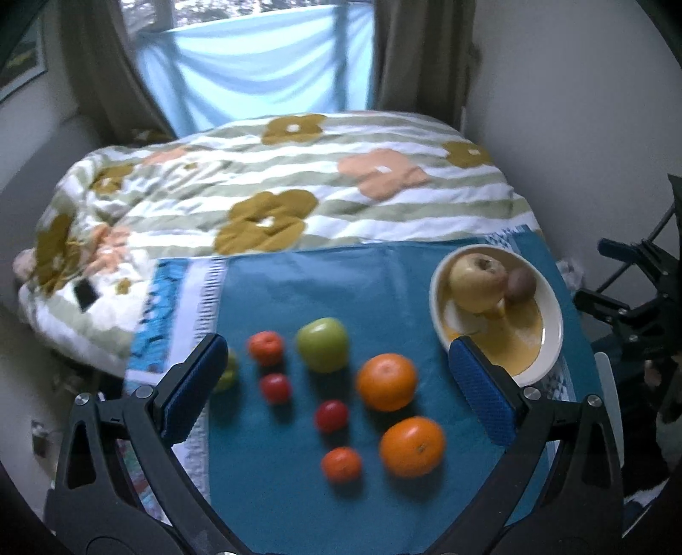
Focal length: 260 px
Prompt: Let me know the depth of the surface at (x=251, y=68). Roughly is fine.
Response: Close to 1061 millimetres.

Prompt: Which is closer to where the photo was taken from, the green apple at (x=322, y=343) or the teal cloth at (x=298, y=290)?
Response: The green apple.

Prompt: The surface at (x=208, y=449) is how far from the camera? Roughly is fine.
Response: Depth: 196 millimetres.

Prompt: Check the photo: how much farther is the surface at (x=317, y=55) than the surface at (x=243, y=315)? Roughly is fine.
Response: About 772 millimetres further away.

Prompt: Find the distance between the surface at (x=150, y=185) and the camera. Roughly is fine.
Response: That's 776 millimetres.

